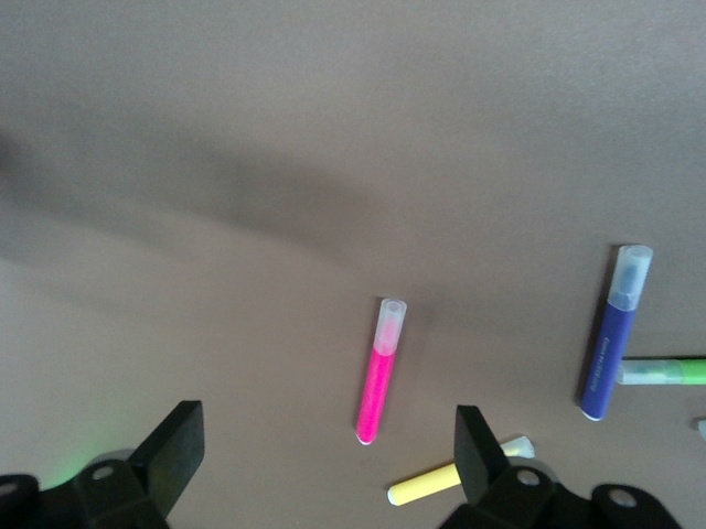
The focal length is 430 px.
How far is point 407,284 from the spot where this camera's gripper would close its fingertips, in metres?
0.112

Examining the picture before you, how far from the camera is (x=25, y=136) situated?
22.8 cm

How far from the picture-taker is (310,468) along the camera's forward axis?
36.6 centimetres

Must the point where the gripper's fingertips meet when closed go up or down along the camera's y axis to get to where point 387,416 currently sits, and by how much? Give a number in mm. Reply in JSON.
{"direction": "down", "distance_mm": 48}

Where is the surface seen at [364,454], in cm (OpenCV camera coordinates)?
(0.7, 15.2, 34.8)

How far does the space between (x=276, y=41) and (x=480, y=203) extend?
0.126 metres

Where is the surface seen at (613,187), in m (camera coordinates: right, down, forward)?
(0.128, -0.040, 0.210)

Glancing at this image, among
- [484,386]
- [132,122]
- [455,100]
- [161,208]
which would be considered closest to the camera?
[455,100]

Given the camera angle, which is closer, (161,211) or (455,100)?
(455,100)

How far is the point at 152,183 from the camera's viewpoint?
0.235 meters

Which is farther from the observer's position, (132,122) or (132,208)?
(132,208)

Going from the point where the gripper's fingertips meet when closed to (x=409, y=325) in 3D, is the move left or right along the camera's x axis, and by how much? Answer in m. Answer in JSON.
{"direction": "right", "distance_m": 0.044}

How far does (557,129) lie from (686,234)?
93 mm

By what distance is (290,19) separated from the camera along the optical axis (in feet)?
0.610

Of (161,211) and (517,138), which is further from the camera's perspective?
(161,211)

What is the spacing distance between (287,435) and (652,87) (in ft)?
1.066

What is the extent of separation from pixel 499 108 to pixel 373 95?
0.058 metres

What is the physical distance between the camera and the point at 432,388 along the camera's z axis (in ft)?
0.981

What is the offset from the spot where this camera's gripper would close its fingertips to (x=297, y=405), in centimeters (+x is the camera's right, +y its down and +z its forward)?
(-3.4, 4.1, 15.9)

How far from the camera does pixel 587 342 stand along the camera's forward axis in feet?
0.864

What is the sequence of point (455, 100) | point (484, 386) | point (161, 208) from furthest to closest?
point (484, 386), point (161, 208), point (455, 100)

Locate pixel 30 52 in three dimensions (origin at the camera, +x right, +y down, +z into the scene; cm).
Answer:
(-15.7, -10.5, 20.5)

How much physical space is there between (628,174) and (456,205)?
0.083 m

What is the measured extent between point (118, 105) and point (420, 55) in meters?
0.151

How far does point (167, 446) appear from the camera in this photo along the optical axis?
0.404 feet

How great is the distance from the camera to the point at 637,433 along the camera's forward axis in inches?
11.90

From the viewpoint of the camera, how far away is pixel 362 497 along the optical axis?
38.2 centimetres
